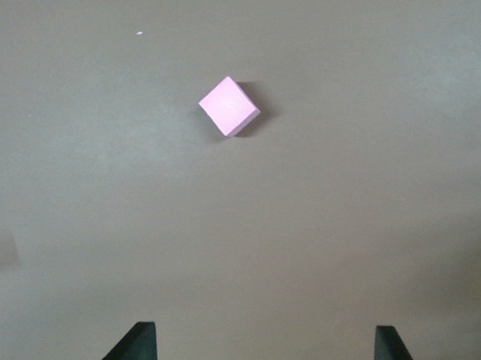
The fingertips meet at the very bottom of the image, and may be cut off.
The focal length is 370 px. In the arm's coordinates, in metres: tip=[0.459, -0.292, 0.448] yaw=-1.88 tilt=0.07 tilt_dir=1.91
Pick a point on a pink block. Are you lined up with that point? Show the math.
Pink block: pixel (227, 104)
Where the gripper would land: (298, 206)
Gap right in the image ≈ -0.099 m
Gap up in the image ≈ 0.157 m
Image right, in the arm's axes = (cos(yaw), sin(yaw)) = (cos(-1.88), sin(-1.88)) = (-0.304, -0.953)
Image up, in the arm's axes = (-sin(yaw), cos(yaw)) = (0.953, -0.304)
Move = gap right × image right + gap up × image up = -0.099 × (-0.304, -0.953) + 0.157 × (0.953, -0.304) = (0.180, 0.047) m
Target = tip + move = (0.459, -0.292) + (0.180, 0.047) = (0.639, -0.245) m
Distance to move = √(0.180² + 0.047²) = 0.186 m
Lined up (within 0.02 m)? 0.186 ≥ 0.02, so no
